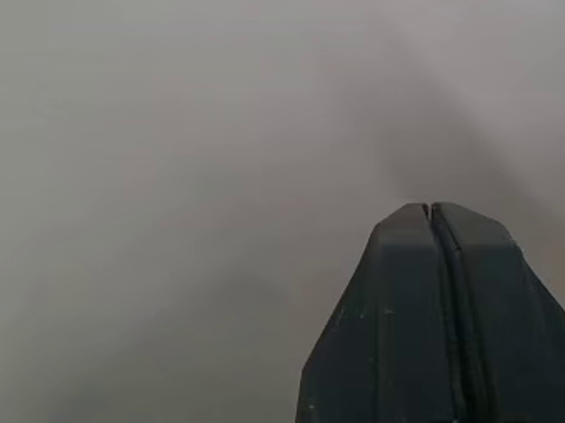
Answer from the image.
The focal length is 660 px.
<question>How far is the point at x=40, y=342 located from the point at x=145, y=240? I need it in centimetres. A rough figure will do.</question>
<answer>2cm</answer>
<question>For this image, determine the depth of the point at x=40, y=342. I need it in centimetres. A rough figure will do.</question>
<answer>10cm</answer>
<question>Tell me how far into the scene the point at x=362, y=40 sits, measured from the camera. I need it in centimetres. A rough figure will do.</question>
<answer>17cm</answer>
